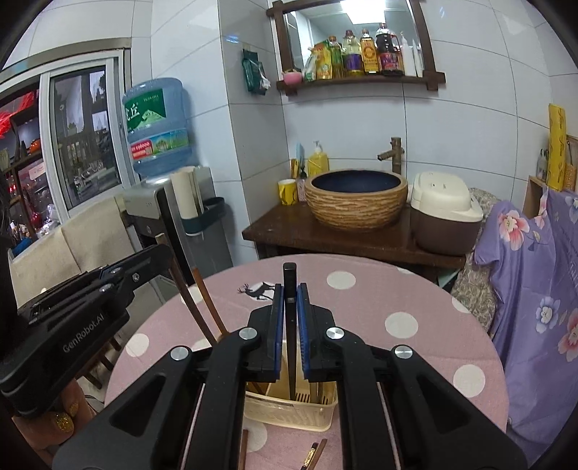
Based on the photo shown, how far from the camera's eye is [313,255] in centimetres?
63.4

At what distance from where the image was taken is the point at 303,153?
3.475 ft

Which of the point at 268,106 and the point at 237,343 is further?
the point at 268,106

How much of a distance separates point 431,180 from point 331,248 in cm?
37.6

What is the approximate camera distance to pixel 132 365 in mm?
322

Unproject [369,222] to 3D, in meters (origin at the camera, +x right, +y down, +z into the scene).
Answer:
(0.250, -0.039, 0.659)

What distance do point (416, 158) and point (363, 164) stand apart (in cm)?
25.6

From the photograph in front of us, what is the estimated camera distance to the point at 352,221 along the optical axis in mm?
667

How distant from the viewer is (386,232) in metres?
0.685

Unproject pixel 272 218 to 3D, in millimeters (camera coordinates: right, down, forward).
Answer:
(-67, -67, 915)

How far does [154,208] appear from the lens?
2.187ft

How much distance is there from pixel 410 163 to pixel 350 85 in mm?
443

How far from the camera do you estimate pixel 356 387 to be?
0.159ft

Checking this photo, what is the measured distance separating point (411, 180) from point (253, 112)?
75.7 centimetres

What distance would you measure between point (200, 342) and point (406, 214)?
81.0 cm

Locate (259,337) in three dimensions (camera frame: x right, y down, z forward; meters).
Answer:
(-0.011, 0.038, 0.075)

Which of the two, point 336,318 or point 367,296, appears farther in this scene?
point 367,296

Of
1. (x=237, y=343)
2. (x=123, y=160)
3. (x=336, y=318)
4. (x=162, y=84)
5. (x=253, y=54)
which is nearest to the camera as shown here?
(x=237, y=343)

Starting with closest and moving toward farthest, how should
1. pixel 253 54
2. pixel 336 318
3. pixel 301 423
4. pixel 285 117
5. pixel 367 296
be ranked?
pixel 301 423 < pixel 336 318 < pixel 367 296 < pixel 253 54 < pixel 285 117

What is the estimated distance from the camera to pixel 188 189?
669 millimetres

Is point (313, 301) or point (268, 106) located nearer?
point (313, 301)

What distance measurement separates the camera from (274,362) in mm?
66

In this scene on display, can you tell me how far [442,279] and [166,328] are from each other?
80.5cm
